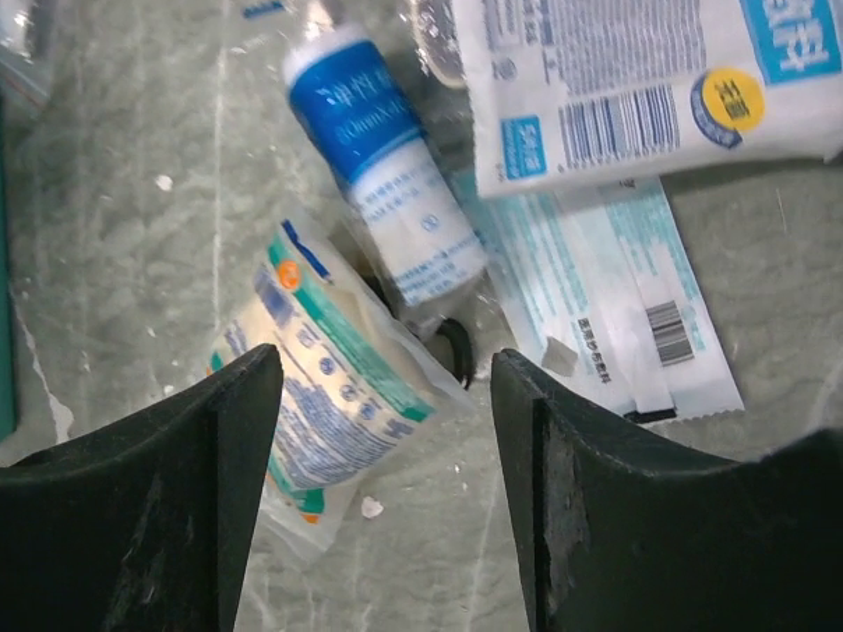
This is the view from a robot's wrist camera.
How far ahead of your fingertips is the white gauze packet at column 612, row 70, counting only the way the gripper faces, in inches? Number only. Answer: 1.9
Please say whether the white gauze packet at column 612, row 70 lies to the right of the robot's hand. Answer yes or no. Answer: yes
